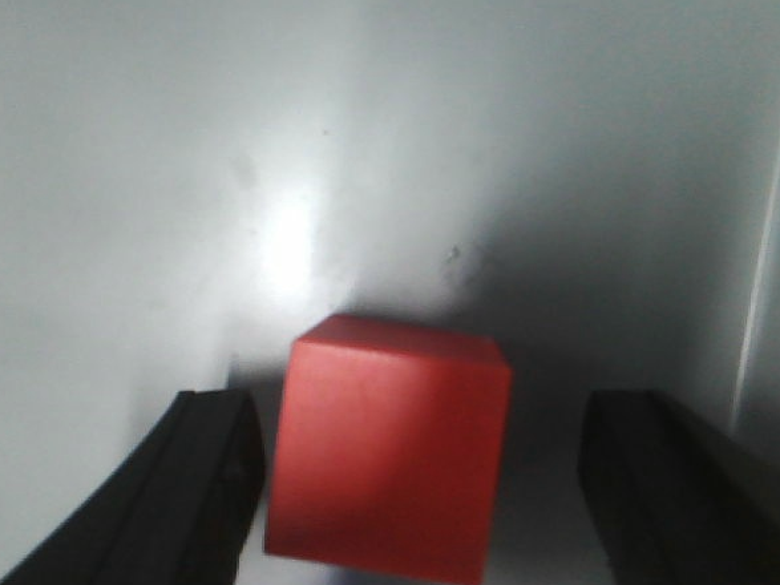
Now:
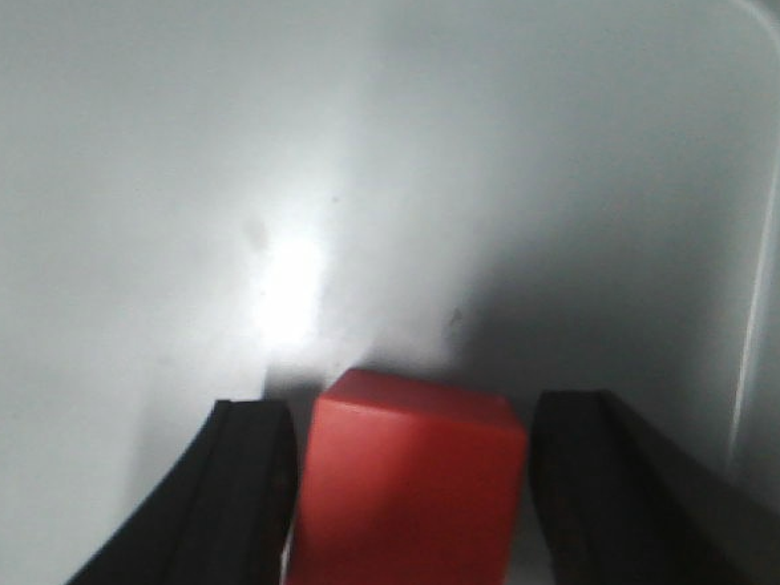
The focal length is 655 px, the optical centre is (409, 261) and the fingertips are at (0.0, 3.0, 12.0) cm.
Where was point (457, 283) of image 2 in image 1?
[456, 220]
